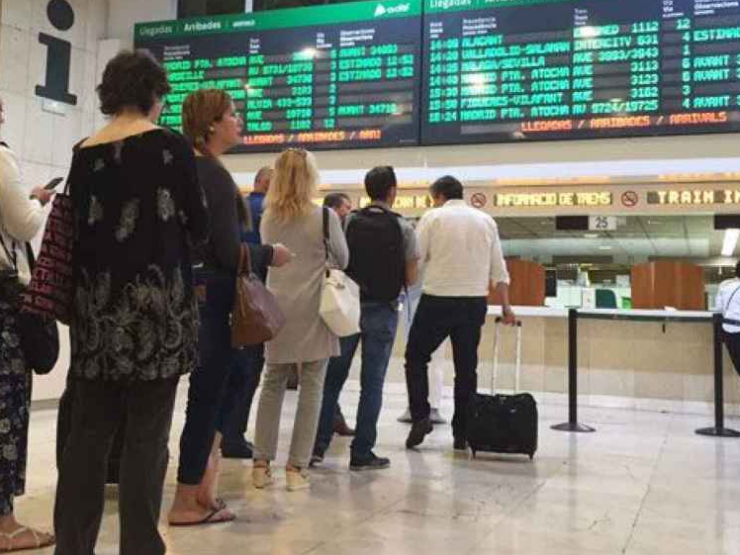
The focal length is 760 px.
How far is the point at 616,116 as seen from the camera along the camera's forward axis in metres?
6.03

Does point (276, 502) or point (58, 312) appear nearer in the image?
point (58, 312)

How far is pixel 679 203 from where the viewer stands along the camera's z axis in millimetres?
6414

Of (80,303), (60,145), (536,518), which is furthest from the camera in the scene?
(60,145)

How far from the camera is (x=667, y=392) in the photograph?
6.48 meters

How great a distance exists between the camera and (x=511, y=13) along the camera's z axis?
20.7 ft

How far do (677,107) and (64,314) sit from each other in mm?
5263

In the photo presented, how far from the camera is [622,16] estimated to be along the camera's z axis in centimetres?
605

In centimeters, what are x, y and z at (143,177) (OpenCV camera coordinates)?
(-55, -24, 183)

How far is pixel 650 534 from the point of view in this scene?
8.98ft

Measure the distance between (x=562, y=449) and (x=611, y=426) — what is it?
1.18 metres

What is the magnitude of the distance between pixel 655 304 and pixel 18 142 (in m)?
5.85

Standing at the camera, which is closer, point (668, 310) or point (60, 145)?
point (668, 310)

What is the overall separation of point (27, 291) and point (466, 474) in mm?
2414

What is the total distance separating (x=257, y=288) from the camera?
262 centimetres

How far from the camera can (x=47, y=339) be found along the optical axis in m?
2.30

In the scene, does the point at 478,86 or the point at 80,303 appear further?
the point at 478,86

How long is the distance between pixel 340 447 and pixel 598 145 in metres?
3.55

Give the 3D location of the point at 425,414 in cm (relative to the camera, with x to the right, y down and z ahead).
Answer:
(32, 77, 435)

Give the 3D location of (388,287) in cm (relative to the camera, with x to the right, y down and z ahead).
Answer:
(9, 5, 381)

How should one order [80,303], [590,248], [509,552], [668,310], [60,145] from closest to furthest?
[80,303] < [509,552] < [668,310] < [60,145] < [590,248]

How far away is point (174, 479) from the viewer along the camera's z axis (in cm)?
341

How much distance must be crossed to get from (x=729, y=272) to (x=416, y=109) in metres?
5.12
